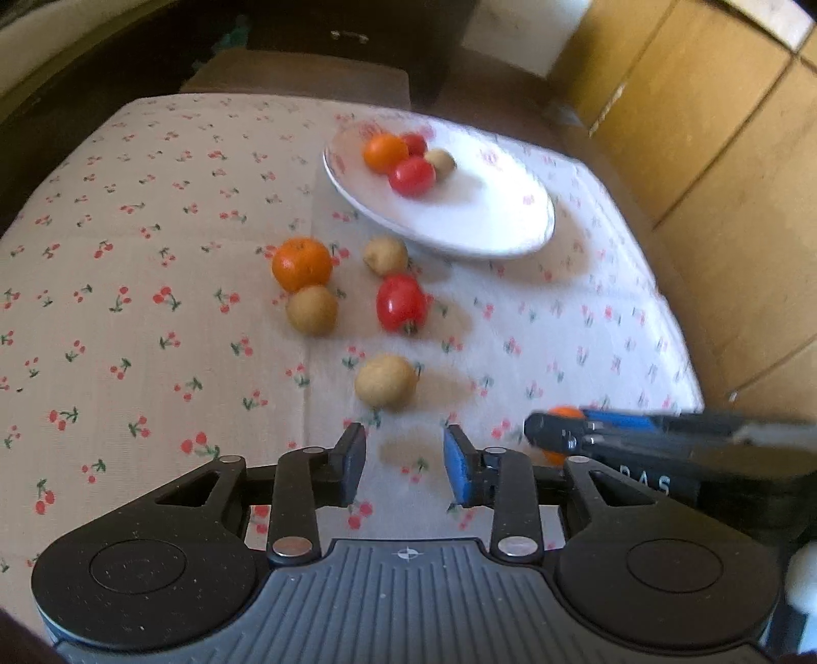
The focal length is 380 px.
the tan fruit seen at <313, 307> width, estimated: 2.7 cm
larger camera distance the red tomato seen at <401, 298> or the white flowered plate: The white flowered plate
object width the red tomato seen at <401, 298>: 2.8 cm
the orange fruit seen at <302, 261> distance from viewpoint: 19.4 cm
estimated depth of the tan fruit seen at <313, 307>: 18.9 cm
d(the orange fruit seen at <302, 261>, the red tomato seen at <401, 298>): 5.7 cm
